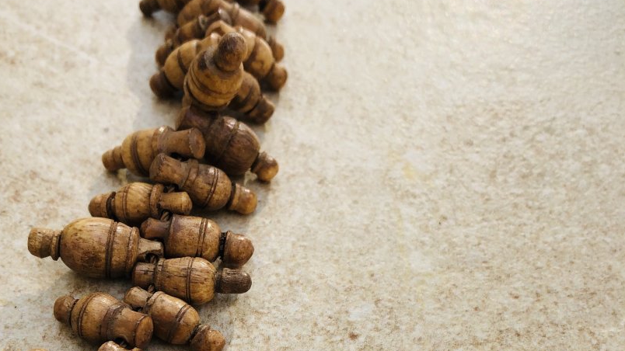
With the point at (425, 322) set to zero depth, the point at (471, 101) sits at 3.1 cm.
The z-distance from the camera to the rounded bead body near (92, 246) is 13.1 cm.
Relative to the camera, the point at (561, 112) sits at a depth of 17.4 cm.
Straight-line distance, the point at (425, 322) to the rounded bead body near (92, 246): 5.4 cm.
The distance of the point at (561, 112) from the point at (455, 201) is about 3.5 cm.
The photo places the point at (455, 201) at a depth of 15.9 cm.
